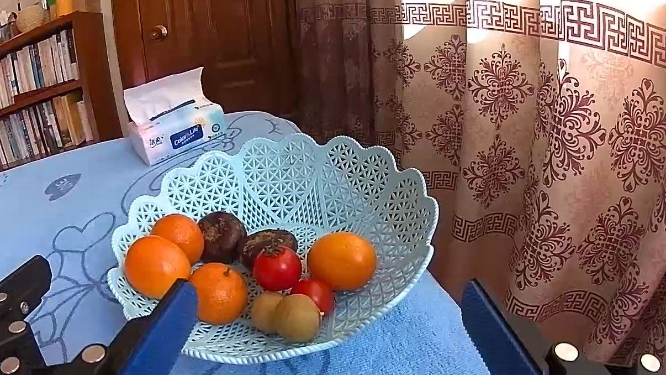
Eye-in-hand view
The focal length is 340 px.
- the orange @ (153, 261) z-depth: 17.3 centimetres
- measured depth of the light-blue lattice fruit basket: 29.8 centimetres
- the red tomato @ (276, 266) grasp width: 2.8 centimetres
- the red tomato @ (276, 266) camera depth: 19.2 centimetres
